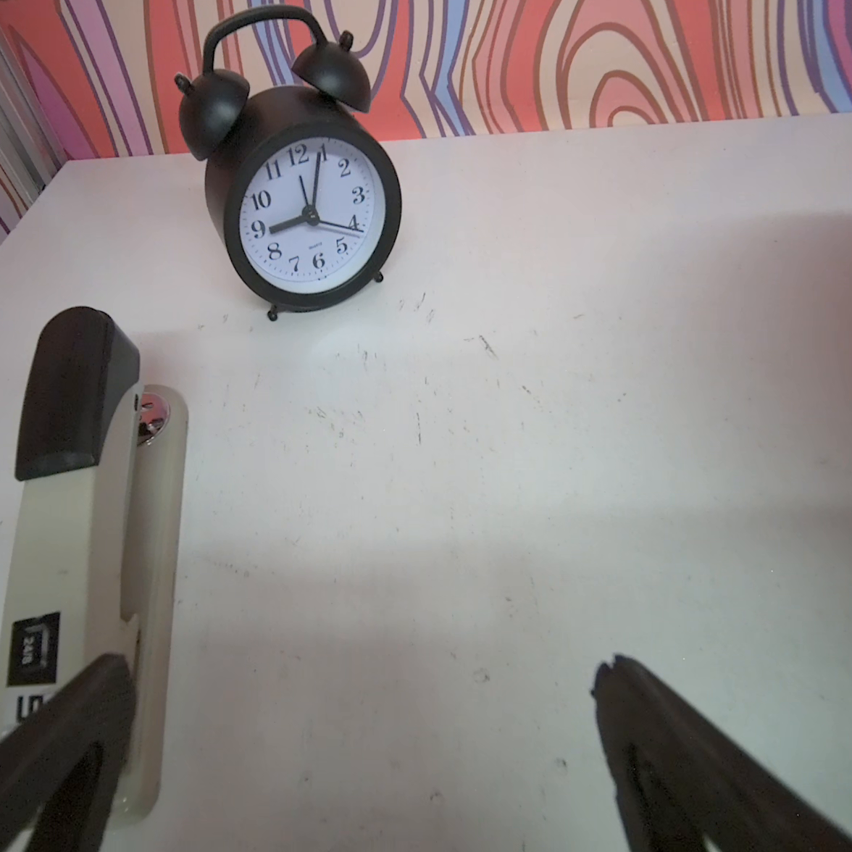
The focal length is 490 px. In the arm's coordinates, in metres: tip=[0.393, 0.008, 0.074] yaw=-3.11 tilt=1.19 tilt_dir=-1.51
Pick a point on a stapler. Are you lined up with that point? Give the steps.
Stapler: pixel (87, 509)
Where the gripper would land, going straight down: (381, 746)
Offset right in the picture ~ -0.083 m
Offset up in the picture ~ 0.051 m
Picture right, in the arm's axes = (cos(yaw), sin(yaw)) = (cos(-3.11), sin(-3.11)) = (-1.000, -0.032)
Picture up, in the arm's axes = (-sin(yaw), cos(yaw)) = (0.032, -1.000)
Move = offset right * picture right + offset up * picture up = -0.083 * (-1.000, -0.032) + 0.051 * (0.032, -1.000) = (0.085, -0.048) m
Target = tip + move = (0.393, 0.008) + (0.085, -0.048) = (0.478, -0.040) m
Length of the move = sqrt(0.085**2 + (-0.048)**2) = 0.098 m
Lined up (within 0.02 m)? 0.098 >= 0.02, so no
